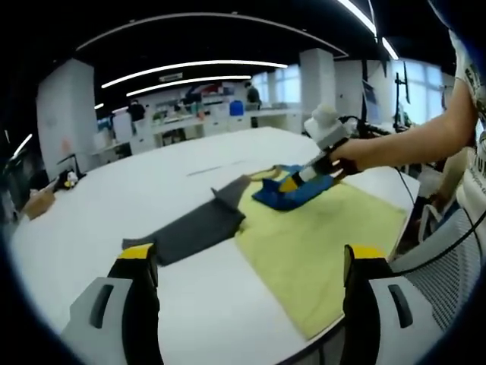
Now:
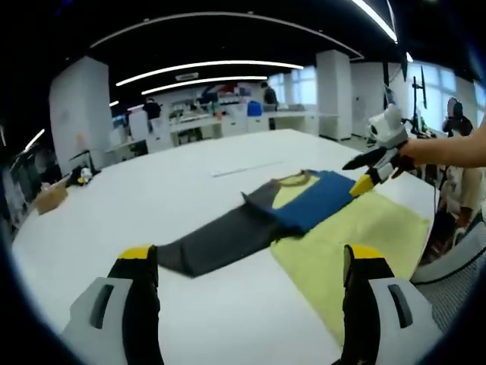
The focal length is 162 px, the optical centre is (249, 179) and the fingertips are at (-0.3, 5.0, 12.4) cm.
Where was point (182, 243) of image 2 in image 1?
[156, 236]
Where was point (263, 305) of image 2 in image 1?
[225, 291]
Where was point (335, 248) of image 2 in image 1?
[299, 238]
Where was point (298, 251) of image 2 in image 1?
[260, 241]
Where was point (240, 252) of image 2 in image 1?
[206, 243]
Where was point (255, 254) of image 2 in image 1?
[220, 244]
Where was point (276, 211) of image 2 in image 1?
[242, 205]
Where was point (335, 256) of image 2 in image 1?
[298, 246]
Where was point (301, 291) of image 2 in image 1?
[262, 280]
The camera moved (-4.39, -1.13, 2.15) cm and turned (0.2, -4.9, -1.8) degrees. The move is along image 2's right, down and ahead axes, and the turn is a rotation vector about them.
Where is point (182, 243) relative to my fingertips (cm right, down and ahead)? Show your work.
Match in image 1: (156, 236)
Lens distortion: too large to triangulate
Depth: about 27.8 cm
Right of the camera: about -13.1 cm
Down from the camera: about 12.5 cm
From the fingertips = (right, down, depth) - fingertips = (-13.1, 12.5, 27.8) - (-0.3, 5.0, 12.4) = (-12.8, 7.5, 15.4) cm
Between the fingers? no
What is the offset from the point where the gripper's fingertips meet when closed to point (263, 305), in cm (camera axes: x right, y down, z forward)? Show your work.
Match in image 1: (225, 291)
Lens distortion: too large to triangulate
Depth: about 17.7 cm
Right of the camera: about 1.9 cm
Down from the camera: about 17.8 cm
From the fingertips = (right, down, depth) - fingertips = (1.9, 17.8, 17.7) - (-0.3, 5.0, 12.4) = (2.2, 12.8, 5.3) cm
Between the fingers? no
